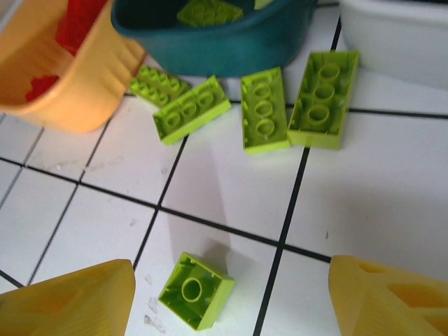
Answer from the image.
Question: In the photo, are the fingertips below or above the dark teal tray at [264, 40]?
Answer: below

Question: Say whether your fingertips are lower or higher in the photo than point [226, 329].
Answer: higher

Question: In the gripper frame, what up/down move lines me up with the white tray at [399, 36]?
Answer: up: 7cm

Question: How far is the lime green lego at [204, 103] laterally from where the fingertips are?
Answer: left: 2cm

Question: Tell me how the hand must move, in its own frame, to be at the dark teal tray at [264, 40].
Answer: right: 2cm / up: 7cm / forward: 13cm

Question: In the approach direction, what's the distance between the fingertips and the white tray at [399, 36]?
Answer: 9cm

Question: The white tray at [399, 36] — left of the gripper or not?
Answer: no

